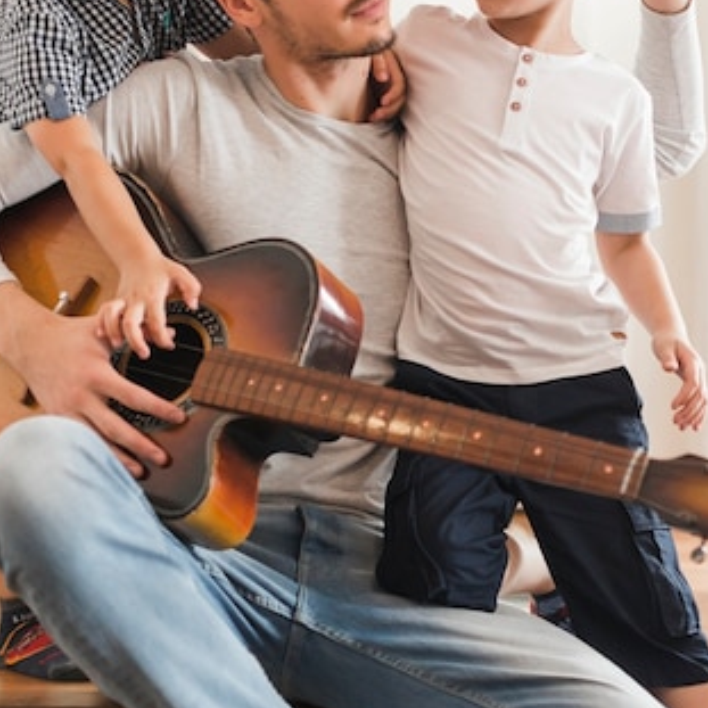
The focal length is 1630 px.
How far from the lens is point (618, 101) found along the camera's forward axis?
5.59ft

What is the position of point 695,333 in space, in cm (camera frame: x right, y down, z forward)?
(66, -4, 316)

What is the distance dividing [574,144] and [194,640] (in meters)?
0.66

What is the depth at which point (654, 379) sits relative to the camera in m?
3.20

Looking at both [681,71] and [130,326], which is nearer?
[130,326]

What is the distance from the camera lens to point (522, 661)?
149 centimetres

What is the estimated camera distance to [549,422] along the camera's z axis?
1.61 metres

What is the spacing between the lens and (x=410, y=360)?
1657mm

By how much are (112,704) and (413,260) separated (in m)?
0.55

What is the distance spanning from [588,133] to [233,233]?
383 mm

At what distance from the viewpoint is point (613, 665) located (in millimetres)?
1534

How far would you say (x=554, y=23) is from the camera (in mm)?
1720

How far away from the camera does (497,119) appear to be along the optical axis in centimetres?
168

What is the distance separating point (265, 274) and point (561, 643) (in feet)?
1.47

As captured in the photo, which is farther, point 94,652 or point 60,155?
point 60,155

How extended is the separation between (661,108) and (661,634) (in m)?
0.63

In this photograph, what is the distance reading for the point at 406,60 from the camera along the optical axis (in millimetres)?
1755

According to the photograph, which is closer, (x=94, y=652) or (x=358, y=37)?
(x=94, y=652)

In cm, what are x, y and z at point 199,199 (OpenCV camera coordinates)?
(-16, -16, 169)

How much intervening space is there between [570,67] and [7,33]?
604 millimetres

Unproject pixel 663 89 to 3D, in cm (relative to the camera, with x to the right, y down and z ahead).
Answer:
(35, -30, 185)
